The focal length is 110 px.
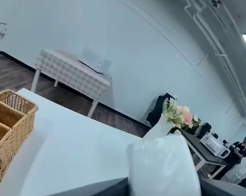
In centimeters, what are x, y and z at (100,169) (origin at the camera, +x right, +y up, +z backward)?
(-9.1, -23.0, -34.0)

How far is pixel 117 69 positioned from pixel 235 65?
328.8 centimetres

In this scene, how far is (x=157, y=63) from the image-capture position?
249.3 centimetres

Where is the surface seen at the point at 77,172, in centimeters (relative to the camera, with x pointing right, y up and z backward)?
(-14.9, -20.8, -29.4)

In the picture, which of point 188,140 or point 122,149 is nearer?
point 122,149

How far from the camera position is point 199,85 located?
8.744ft

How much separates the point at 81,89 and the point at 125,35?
58.84 inches

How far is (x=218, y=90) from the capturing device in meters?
2.703

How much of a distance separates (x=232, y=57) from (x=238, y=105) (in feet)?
7.558

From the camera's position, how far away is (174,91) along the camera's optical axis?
2701mm

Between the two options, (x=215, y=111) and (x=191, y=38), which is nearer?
(x=191, y=38)

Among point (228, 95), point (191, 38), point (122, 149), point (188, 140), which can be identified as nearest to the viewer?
point (122, 149)

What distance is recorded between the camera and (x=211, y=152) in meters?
1.316

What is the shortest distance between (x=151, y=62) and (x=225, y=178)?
5009 mm

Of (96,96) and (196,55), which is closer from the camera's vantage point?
(96,96)

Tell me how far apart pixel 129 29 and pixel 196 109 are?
2751 millimetres

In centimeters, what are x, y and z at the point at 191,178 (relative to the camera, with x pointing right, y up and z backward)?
(4.6, -5.7, -5.4)

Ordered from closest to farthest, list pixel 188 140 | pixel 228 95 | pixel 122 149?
pixel 122 149 → pixel 188 140 → pixel 228 95

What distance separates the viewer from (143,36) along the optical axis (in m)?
2.329

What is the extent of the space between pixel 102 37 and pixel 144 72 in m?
1.130

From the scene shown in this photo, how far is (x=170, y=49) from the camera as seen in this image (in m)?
2.403

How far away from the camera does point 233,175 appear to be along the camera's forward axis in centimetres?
207.4

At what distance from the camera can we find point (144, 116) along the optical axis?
2.880m
